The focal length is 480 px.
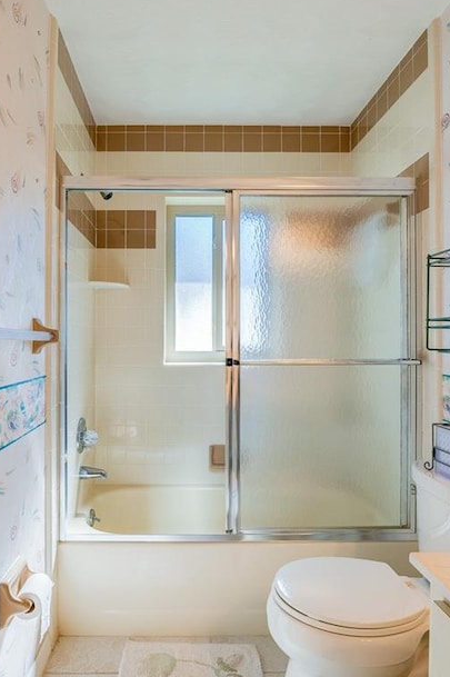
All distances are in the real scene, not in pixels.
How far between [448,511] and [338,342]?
0.79 m

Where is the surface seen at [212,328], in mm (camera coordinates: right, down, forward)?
(-78, -57, 2757)

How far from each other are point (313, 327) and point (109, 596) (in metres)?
1.36

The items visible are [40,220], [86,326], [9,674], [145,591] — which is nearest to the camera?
[9,674]

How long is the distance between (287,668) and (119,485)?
1.28 meters

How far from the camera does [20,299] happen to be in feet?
4.51

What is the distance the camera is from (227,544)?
1.90m

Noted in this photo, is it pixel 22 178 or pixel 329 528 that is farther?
pixel 329 528

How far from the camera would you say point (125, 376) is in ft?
8.57

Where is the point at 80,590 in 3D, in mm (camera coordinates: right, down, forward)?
(-575, 999, 1852)

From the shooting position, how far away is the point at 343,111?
8.38ft

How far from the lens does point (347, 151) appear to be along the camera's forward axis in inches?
107

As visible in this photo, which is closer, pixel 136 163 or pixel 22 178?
pixel 22 178

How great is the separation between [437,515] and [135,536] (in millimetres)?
1104

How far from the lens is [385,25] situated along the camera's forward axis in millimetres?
1860

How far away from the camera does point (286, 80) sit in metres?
2.22

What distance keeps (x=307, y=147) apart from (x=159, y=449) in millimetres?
1865

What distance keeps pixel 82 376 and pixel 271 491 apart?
3.38ft

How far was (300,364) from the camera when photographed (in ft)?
6.63

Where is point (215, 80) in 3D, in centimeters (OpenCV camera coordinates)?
(-5, -117, 219)

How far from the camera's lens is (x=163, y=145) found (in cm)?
264

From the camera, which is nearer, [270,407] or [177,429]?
[270,407]

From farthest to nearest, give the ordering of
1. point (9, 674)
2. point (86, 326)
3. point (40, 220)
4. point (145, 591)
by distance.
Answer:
point (86, 326)
point (145, 591)
point (40, 220)
point (9, 674)
